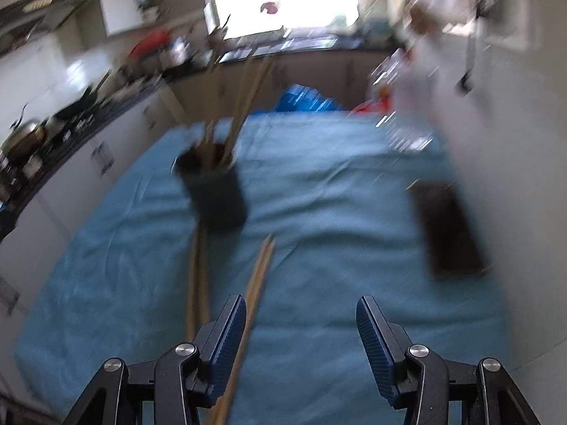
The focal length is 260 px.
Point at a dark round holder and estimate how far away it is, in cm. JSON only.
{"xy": [215, 192], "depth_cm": 28.6}
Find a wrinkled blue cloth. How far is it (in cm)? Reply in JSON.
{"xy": [324, 183], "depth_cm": 38.1}
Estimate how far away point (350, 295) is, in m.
0.253
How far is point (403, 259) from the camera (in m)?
0.275
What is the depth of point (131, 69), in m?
1.325
